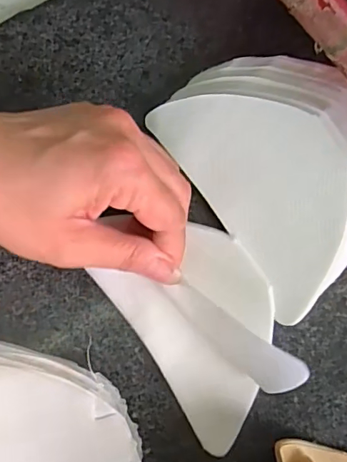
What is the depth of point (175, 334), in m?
0.24
